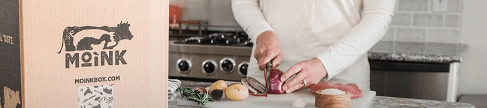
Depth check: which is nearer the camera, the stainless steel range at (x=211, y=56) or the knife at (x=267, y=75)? knife
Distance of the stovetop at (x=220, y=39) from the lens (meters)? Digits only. 4.38
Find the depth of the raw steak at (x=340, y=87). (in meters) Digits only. 2.88
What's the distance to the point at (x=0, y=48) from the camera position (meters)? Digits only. 2.16
